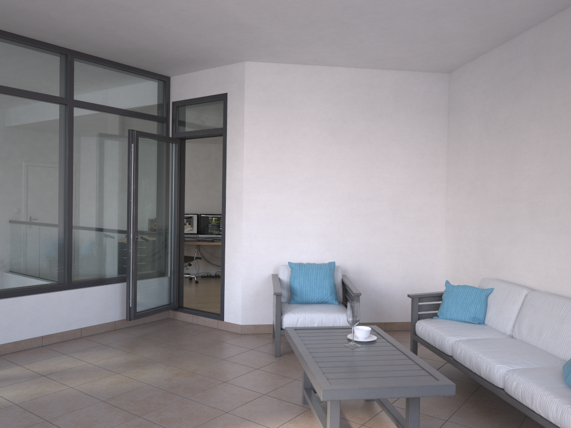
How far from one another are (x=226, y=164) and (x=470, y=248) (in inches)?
107

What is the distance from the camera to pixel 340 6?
12.3 ft

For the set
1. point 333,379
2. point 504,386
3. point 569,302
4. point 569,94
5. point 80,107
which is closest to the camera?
point 333,379

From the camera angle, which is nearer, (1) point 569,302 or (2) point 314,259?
(1) point 569,302

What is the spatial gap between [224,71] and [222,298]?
249 centimetres

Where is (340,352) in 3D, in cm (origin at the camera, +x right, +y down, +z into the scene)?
(34, 87, 310)

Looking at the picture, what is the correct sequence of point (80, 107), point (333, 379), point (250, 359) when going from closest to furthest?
point (333, 379) < point (250, 359) < point (80, 107)

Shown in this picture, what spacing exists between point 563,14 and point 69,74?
441 centimetres

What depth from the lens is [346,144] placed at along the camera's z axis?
541 centimetres

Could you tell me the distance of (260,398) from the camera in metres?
3.54

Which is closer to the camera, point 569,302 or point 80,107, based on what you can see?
point 569,302

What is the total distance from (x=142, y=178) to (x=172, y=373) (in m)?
2.24

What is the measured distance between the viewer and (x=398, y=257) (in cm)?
552

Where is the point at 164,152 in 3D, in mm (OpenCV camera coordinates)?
(-1387, -705, 5657)

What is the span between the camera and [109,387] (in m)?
3.71

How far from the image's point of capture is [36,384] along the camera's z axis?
3727 millimetres

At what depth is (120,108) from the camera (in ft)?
17.8

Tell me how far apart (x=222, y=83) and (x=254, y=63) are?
444 millimetres

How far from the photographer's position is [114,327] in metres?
5.35

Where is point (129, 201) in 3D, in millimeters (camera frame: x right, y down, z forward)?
(-1646, -132, 5205)

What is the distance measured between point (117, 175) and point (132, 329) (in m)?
1.69

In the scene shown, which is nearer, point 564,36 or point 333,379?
point 333,379

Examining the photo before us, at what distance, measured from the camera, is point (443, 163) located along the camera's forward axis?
557 cm
